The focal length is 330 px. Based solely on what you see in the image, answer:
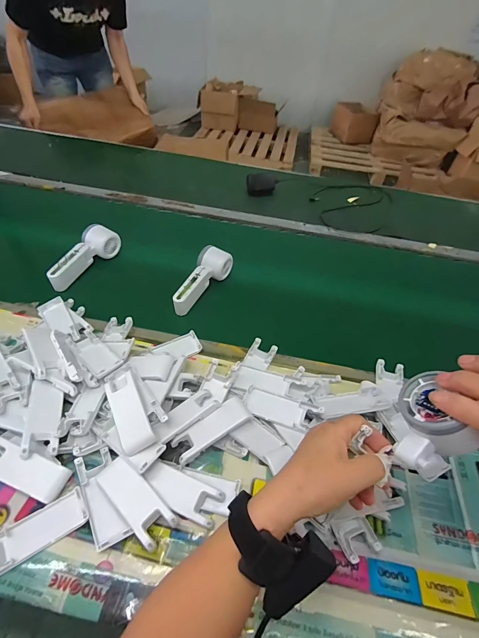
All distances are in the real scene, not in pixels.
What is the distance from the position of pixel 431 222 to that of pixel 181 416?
0.898m

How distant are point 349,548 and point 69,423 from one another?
353 millimetres

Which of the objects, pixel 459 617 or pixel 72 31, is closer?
pixel 459 617

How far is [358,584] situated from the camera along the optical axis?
1.121ft

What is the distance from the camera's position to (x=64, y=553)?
33.6cm

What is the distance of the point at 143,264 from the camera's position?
2.354 ft

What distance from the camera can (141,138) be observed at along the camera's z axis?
1677 millimetres

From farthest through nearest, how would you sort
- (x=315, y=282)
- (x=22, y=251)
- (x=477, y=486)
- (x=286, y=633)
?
(x=22, y=251), (x=315, y=282), (x=477, y=486), (x=286, y=633)

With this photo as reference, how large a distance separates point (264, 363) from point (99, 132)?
166.1 cm

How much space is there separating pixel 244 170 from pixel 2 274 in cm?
73.6

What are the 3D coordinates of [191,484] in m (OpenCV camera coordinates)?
(-0.055, 0.191, 0.380)

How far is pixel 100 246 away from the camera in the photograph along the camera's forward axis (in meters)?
0.667

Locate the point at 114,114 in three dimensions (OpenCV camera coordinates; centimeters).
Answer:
(-64.2, -105.1, 169.3)

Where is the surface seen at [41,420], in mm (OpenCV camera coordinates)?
(-244, 125, 406)

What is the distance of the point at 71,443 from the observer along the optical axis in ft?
1.346

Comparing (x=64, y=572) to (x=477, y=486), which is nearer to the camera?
(x=64, y=572)

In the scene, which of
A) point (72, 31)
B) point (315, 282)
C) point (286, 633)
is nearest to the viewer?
point (286, 633)

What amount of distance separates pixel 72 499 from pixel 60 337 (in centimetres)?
22.5

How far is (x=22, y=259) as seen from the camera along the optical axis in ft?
3.193

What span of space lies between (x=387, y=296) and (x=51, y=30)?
6.350 ft

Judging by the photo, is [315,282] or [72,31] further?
[72,31]

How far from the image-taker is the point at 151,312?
0.713 m

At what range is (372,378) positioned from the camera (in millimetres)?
516
